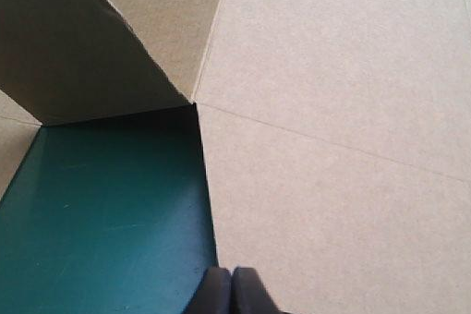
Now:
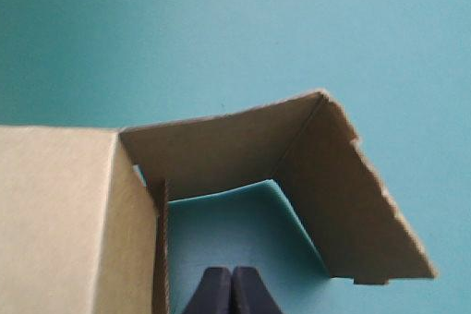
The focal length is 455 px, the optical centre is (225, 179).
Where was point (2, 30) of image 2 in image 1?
out of view
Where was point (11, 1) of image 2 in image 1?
out of view
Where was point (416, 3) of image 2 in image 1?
out of view
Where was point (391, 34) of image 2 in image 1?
out of view
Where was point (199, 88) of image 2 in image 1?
out of view
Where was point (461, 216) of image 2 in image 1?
out of view
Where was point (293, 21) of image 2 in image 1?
out of view
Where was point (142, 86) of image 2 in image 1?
out of view
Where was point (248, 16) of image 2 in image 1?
out of view
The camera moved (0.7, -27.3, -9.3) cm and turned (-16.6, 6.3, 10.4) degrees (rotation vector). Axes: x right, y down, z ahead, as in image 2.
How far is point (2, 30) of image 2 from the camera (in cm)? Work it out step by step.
In image 1: out of view, so can't triangulate
Depth: about 43.9 cm
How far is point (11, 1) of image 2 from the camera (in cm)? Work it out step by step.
In image 1: out of view, so can't triangulate
Depth: about 45.0 cm
